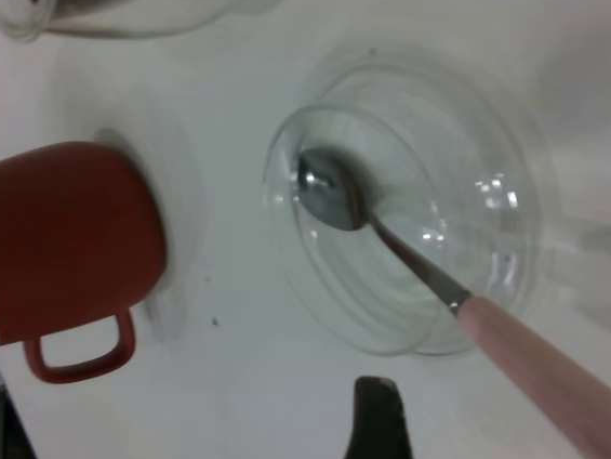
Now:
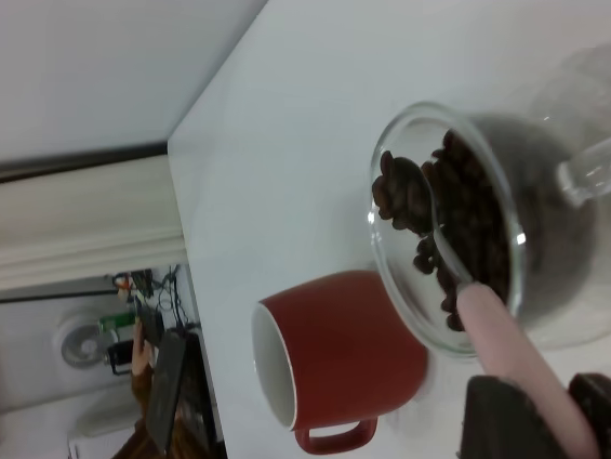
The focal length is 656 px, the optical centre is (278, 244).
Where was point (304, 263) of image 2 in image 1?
hidden
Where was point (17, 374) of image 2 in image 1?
out of view
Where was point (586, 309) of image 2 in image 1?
[262, 32]
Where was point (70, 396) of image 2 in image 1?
out of view
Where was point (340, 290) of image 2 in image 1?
[39, 159]
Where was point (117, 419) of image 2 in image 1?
out of view
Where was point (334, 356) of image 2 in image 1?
[33, 225]
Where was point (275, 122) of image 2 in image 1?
out of view
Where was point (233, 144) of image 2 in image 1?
out of view
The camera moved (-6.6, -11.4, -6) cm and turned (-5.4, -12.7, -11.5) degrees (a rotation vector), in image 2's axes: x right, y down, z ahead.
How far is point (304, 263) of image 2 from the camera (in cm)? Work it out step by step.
In image 1: hidden, so can't triangulate
Depth by eye ~ 55.7 cm
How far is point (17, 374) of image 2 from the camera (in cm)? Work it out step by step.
In image 1: out of view, so can't triangulate
Depth by eye ~ 298.8 cm
